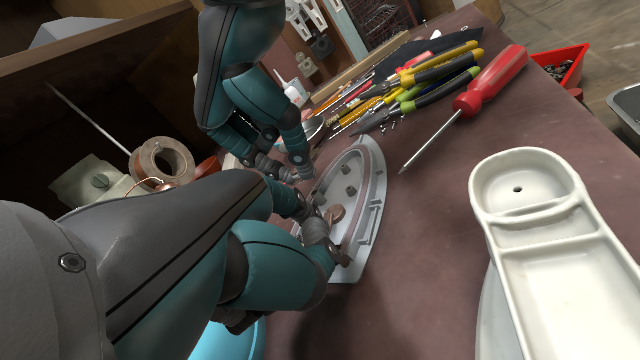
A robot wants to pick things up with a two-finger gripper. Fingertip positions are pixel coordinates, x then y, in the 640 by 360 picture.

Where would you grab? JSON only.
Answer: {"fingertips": [[445, 115], [485, 118]]}

